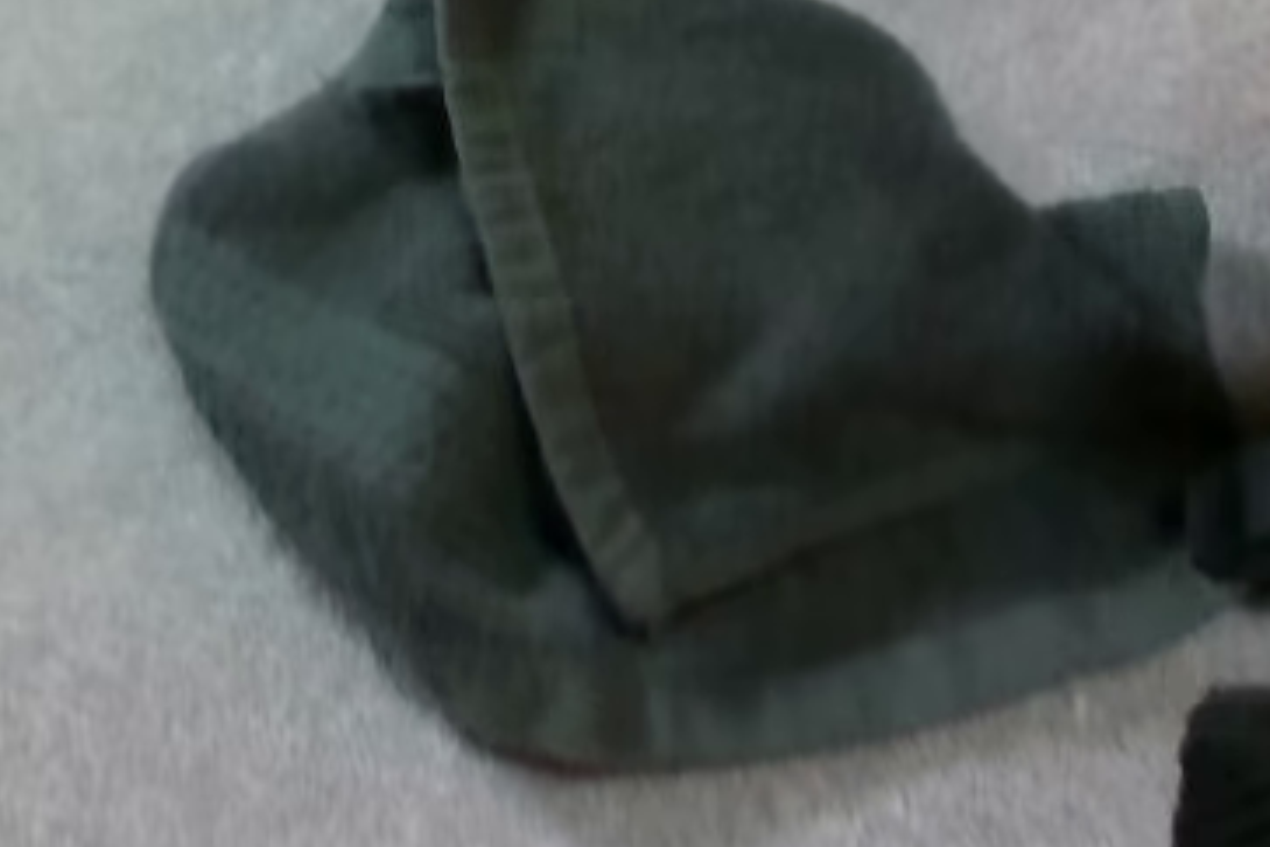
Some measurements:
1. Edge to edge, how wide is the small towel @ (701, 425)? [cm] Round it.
20
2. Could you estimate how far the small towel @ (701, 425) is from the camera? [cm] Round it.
40
